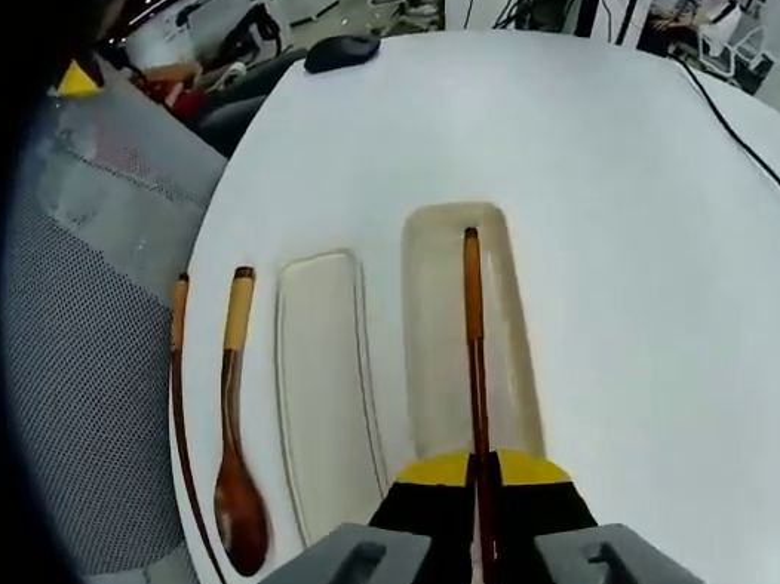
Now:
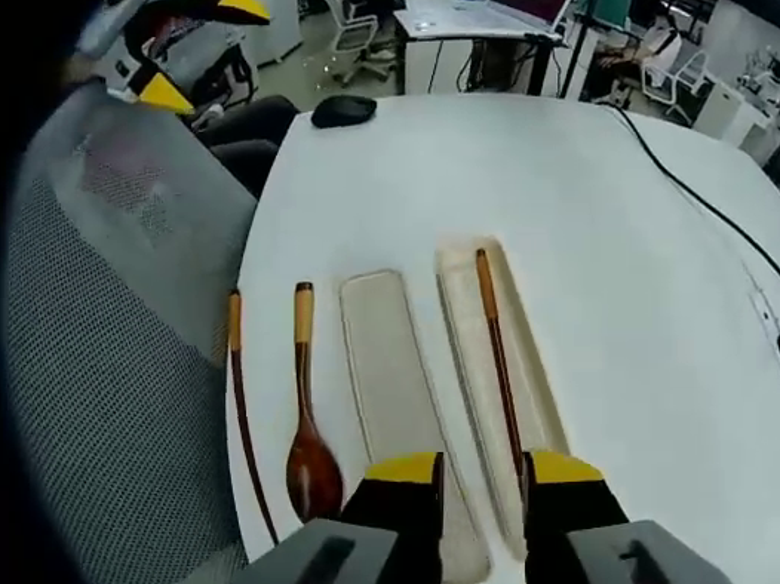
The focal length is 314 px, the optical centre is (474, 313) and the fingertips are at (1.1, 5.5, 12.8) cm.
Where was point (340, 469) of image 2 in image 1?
[266, 510]
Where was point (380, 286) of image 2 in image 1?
[327, 273]
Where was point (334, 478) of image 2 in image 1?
[260, 521]
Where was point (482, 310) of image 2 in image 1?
[462, 312]
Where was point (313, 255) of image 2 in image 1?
[272, 231]
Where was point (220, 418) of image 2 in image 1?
[164, 430]
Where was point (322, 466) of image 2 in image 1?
[247, 508]
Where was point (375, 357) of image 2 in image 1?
[309, 373]
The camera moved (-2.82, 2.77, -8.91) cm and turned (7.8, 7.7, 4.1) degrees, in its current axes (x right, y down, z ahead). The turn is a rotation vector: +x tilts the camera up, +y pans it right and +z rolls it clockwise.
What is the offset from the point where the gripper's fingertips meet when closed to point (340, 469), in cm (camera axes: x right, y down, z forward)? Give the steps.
Same point in image 1: (266, 510)
Lens distortion: too large to triangulate
Depth by eye ~ 17.3 cm
Right of the camera ~ -8.8 cm
Down from the camera ~ 10.2 cm
Offset = (right, down, depth) - fingertips = (-8.8, 10.2, 17.3) - (1.1, 5.5, 12.8) = (-9.9, 4.7, 4.5) cm
If I closed now, would that point be between the fingertips? no
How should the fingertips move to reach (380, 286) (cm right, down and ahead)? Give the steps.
Same point in image 1: (327, 273)
Lens distortion: small
Corrected for the turn = (327, 273) rotated by (-7.8, -7.7, -4.1) degrees = (272, 327)
Shift in x = 272 - 380 = -108 px
Pixels from centre = 272 - 474 = -202 px
Depth = (focal length * move right - pixels from centre * move ahead) / shift = (314 * (-2.82) - (-202) * (-8.91)) / (-108) = (-885.48 - 1799.82) / (-108) = -2685.3 / (-108) = 24.9 cm
Right of the camera ~ -7.7 cm
Down from the camera ~ -2.2 cm
Offset = (right, down, depth) - fingertips = (-7.7, -2.2, 24.9) - (1.1, 5.5, 12.8) = (-8.8, -7.7, 12.1) cm
If I closed now, would that point be between the fingertips? no
